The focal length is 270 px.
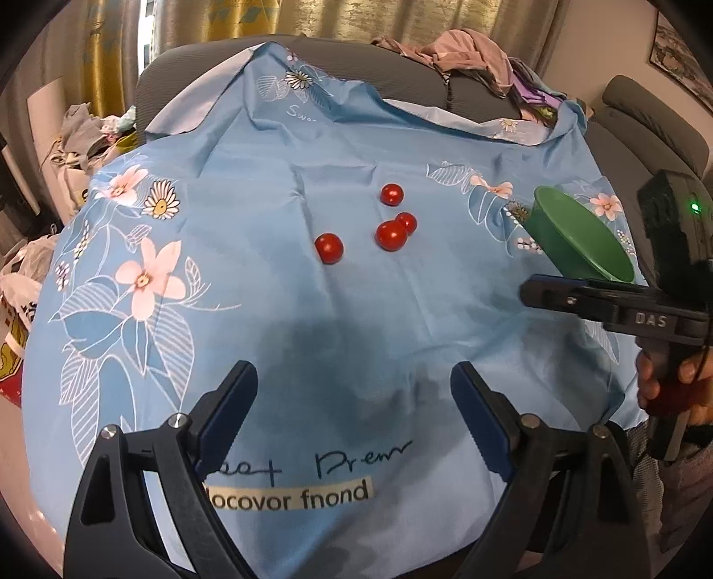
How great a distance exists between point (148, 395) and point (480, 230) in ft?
1.321

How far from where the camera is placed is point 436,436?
0.147 meters

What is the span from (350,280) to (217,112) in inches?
18.66

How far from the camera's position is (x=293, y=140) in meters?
0.382

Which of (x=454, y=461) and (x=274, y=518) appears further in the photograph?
(x=454, y=461)

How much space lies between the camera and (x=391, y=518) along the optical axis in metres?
0.117

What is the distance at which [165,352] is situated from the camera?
0.162m

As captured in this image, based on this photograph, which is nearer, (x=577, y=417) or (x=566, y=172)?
(x=577, y=417)

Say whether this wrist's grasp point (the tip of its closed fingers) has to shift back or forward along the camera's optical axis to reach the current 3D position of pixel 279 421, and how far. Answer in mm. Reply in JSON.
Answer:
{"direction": "forward", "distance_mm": 24}

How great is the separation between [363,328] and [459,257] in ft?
0.504

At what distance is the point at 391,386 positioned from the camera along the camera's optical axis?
0.174 m

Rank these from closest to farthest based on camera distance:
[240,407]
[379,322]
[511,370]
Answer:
1. [240,407]
2. [511,370]
3. [379,322]

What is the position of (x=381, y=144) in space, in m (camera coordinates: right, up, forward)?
(0.042, 0.263, 0.442)

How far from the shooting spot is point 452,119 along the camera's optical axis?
0.562 meters

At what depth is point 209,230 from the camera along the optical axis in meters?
0.241

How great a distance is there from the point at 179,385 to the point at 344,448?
118 mm

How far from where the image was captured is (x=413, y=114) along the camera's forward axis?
1.773 ft

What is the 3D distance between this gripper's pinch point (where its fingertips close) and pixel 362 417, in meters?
0.055

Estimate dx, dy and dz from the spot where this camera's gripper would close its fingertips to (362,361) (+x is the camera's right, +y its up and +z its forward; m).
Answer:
(0.004, -0.016, 0.061)

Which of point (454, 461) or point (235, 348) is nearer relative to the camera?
point (454, 461)

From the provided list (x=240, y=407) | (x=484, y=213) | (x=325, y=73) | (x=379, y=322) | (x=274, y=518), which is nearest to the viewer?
(x=240, y=407)

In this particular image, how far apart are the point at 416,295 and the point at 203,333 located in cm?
18.4

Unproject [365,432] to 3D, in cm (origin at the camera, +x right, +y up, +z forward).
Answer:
(0.5, -8.8, 15.4)

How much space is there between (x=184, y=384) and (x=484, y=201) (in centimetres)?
41.1

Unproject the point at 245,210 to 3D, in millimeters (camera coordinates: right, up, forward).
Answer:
(-114, 82, 253)

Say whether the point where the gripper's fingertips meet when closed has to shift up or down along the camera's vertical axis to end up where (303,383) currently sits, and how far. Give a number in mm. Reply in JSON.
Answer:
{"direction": "down", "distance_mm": 27}

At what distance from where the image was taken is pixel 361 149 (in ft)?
1.305
